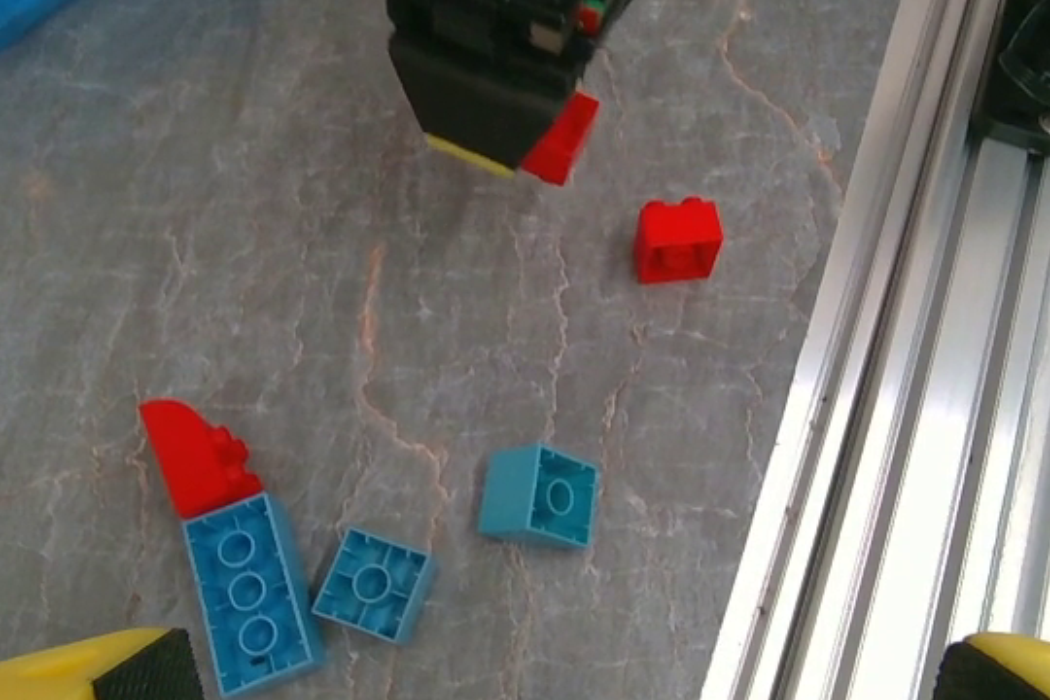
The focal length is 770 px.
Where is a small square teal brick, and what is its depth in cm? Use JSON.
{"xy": [539, 496], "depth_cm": 27.9}
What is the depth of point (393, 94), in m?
0.378
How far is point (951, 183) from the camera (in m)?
0.363
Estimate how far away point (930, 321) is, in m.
0.334
